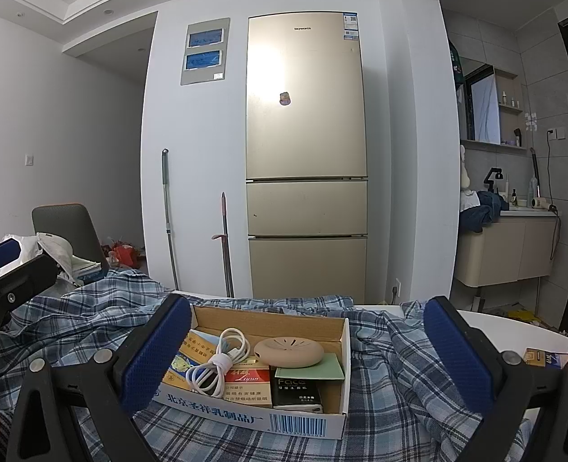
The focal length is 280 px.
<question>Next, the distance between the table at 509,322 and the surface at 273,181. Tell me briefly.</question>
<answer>~1012 mm</answer>
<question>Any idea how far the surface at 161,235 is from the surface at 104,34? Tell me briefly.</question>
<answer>approx 2037 mm</answer>
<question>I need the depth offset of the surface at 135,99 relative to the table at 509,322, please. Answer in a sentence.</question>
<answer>The surface at 135,99 sits 2744 mm further back.</answer>
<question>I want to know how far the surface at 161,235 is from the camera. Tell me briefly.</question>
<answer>About 1833 mm.</answer>
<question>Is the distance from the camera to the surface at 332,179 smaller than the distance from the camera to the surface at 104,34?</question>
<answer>Yes</answer>
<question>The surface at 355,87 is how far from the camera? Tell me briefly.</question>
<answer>1059 mm, roughly.</answer>
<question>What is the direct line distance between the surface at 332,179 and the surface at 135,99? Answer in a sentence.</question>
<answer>It's about 3359 mm.</answer>
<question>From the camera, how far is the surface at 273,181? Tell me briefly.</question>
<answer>Roughly 1177 mm.</answer>
